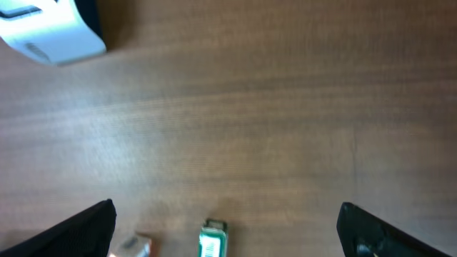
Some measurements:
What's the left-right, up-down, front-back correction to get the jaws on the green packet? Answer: 14 mm left, 119 mm down and 95 mm forward to reach the green packet.
